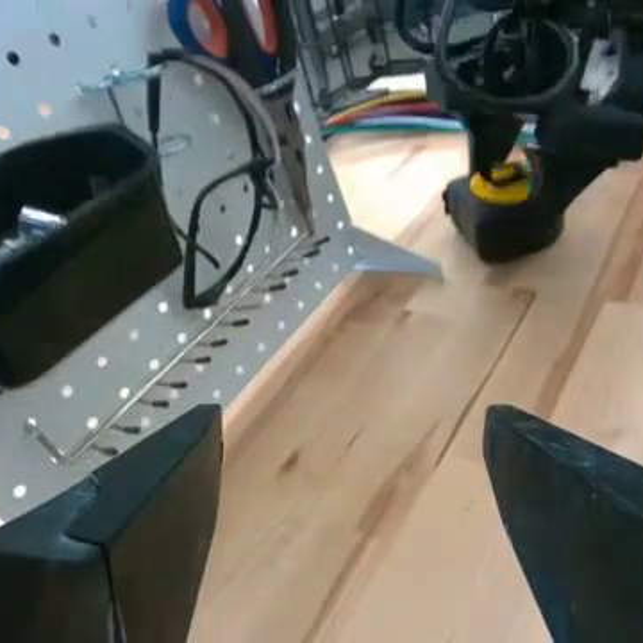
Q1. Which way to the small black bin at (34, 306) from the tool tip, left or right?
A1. For the small black bin at (34, 306), it's left.

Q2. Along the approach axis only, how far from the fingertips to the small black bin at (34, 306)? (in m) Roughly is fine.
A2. Around 0.08 meters forward.

